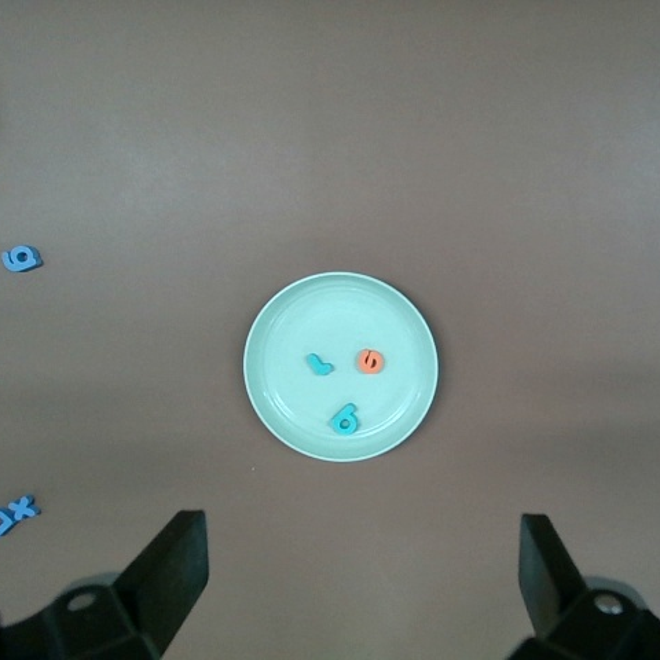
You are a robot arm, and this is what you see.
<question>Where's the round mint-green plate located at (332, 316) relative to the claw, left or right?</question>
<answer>left</answer>
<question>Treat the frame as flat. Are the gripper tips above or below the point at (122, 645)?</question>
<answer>above</answer>
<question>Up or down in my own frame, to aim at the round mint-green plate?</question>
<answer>up</answer>
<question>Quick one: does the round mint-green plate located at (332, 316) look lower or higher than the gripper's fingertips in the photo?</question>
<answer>higher</answer>
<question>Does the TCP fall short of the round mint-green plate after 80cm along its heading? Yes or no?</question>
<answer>no</answer>
